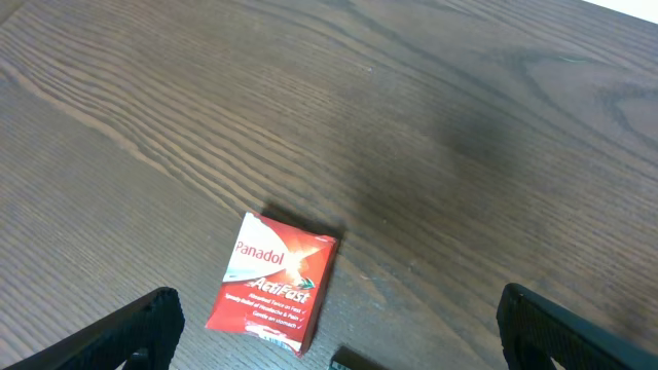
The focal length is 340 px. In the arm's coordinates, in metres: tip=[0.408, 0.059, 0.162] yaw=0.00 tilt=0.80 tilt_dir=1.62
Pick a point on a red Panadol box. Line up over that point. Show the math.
Red Panadol box: pixel (270, 296)
Where the gripper would land: (340, 304)
Gap right in the picture: about -0.047 m
Gap up in the picture: about 0.005 m
Picture right, in the arm's axes = (cos(yaw), sin(yaw)) = (cos(0.00), sin(0.00)) = (1.000, 0.000)
Picture up, in the arm's axes = (-sin(yaw), cos(yaw)) = (0.000, 1.000)
Move = gap right * picture right + gap up * picture up = -0.047 * (1.000, 0.000) + 0.005 * (0.000, 1.000) = (-0.047, 0.005) m
New position = tip + move = (0.408, 0.059) + (-0.047, 0.005) = (0.361, 0.064) m
Length of the move = sqrt((-0.047)^2 + 0.005^2) = 0.047 m
Lined up to begin with (within 0.02 m)? 0.047 >= 0.02, so no
